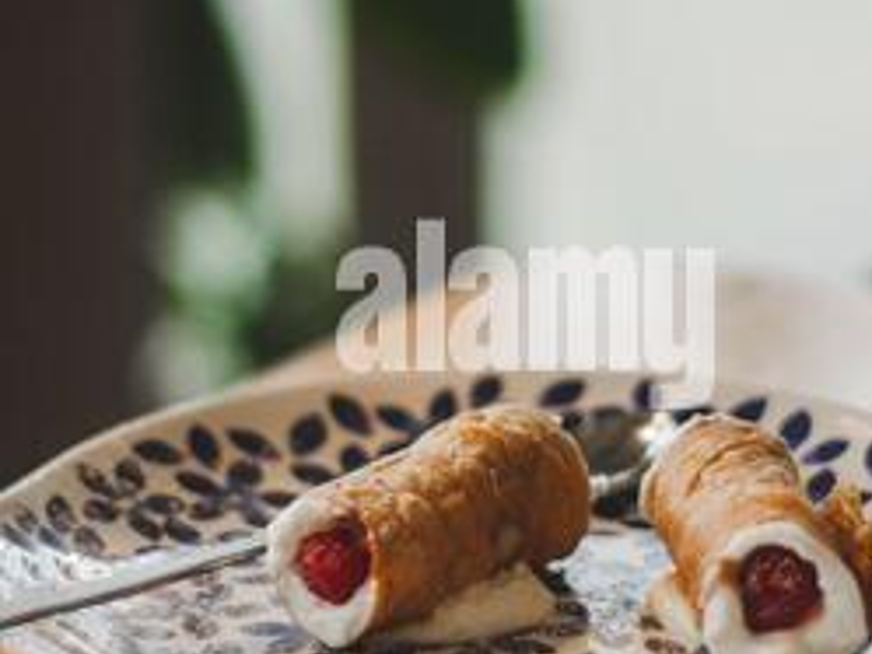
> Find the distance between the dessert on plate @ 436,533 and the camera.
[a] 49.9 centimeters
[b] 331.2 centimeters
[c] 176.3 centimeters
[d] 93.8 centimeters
d
